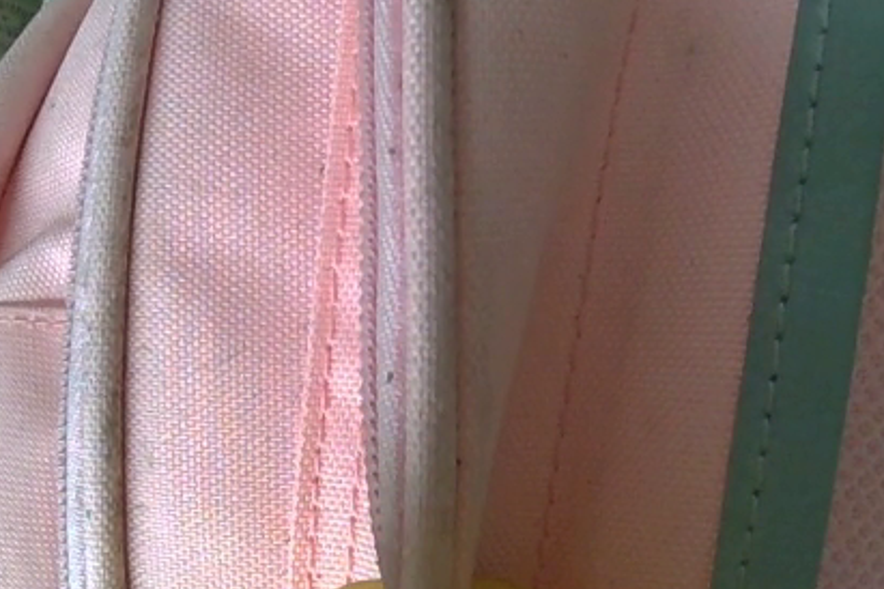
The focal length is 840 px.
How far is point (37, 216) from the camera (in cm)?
12.2
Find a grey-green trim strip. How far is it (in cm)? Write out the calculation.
Location: (820, 211)
Edge pixels: (762, 244), (868, 260)
Size in pixels = √((868 - 762)² + (260 - 244)²) = 107 px
True size ≈ 1.1 cm
Depth = focal length · true size / size in pixels = 840 · 1.1 / 107 = 8.6 cm
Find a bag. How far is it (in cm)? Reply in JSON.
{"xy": [398, 226], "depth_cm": 7.7}
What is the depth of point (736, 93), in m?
0.09
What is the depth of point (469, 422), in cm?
7.6
